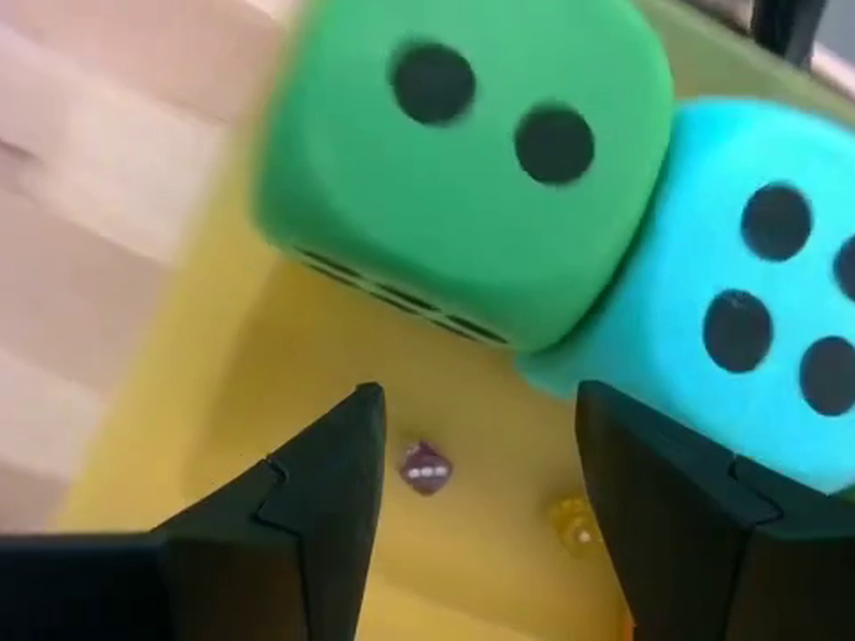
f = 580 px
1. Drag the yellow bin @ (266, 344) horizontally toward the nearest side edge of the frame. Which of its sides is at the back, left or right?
right
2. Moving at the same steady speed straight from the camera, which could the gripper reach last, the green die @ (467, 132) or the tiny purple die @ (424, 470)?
the tiny purple die
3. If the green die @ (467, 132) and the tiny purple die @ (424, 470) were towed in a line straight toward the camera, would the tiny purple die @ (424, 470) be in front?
no
